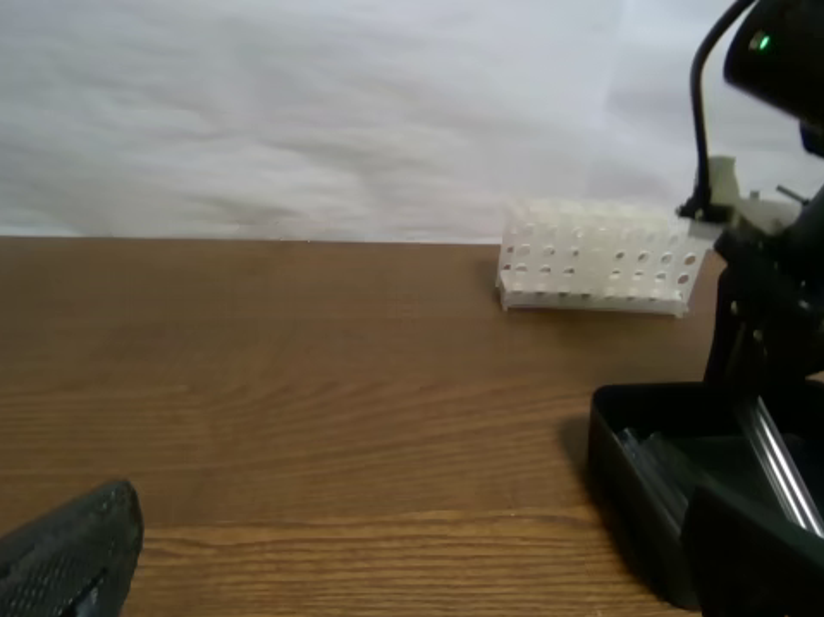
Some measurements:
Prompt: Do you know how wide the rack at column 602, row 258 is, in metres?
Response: 0.100 metres.

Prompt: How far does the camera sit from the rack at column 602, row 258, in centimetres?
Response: 50.0 centimetres.

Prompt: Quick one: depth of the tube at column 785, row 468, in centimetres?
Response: 31.4 centimetres.

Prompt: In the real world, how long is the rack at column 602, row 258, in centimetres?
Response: 18.2 centimetres.

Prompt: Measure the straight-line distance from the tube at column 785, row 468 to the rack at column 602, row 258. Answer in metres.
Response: 0.234 metres.

